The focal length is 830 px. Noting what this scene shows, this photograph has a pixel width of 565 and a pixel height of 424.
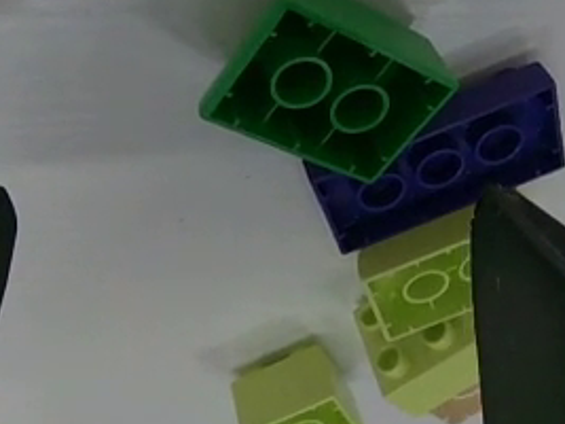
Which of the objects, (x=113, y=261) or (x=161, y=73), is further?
(x=113, y=261)

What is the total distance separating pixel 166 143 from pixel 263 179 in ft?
0.096

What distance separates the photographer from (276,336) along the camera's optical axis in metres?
0.266

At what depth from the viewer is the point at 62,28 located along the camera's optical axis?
0.560ft

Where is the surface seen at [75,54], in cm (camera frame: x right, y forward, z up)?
(-4.5, 17.6, 3.4)

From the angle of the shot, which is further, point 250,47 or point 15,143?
point 15,143

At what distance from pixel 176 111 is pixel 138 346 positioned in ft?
0.295

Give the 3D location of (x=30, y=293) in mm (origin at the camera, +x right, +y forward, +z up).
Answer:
(-68, 227, -22)

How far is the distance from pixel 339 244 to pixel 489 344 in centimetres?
9.0

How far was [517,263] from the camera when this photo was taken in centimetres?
11.4

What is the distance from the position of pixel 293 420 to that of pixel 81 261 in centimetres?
8.7

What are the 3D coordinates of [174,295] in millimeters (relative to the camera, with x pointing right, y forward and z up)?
(-31, 241, -23)

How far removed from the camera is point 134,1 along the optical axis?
0.170m

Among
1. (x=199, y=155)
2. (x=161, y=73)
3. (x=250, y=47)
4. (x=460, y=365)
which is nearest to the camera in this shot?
(x=250, y=47)

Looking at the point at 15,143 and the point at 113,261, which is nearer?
the point at 15,143

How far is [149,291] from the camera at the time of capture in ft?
0.778

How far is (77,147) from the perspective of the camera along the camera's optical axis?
0.194 m

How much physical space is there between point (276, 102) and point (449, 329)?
0.099m

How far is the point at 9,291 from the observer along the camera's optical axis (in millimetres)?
224

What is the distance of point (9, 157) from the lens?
192 mm

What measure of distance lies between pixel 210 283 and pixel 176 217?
3.0cm

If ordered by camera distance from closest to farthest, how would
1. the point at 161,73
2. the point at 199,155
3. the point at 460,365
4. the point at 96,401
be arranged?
1. the point at 161,73
2. the point at 199,155
3. the point at 460,365
4. the point at 96,401

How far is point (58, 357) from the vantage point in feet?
0.817
